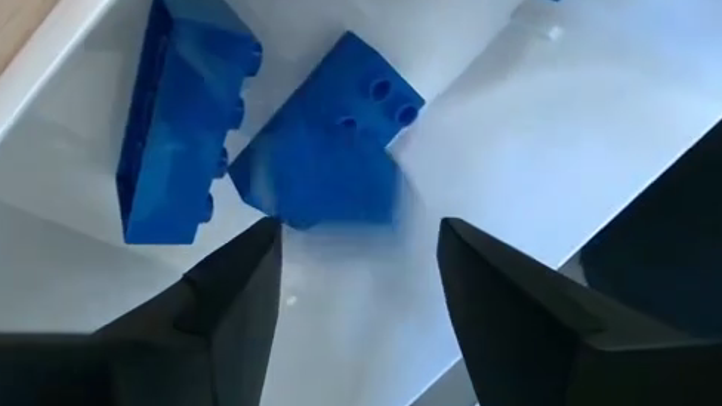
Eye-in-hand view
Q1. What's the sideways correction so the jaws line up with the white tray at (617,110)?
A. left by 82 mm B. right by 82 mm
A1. B.

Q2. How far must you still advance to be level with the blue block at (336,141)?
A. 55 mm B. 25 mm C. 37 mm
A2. A.

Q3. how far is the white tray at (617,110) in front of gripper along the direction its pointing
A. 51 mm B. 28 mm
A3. A.

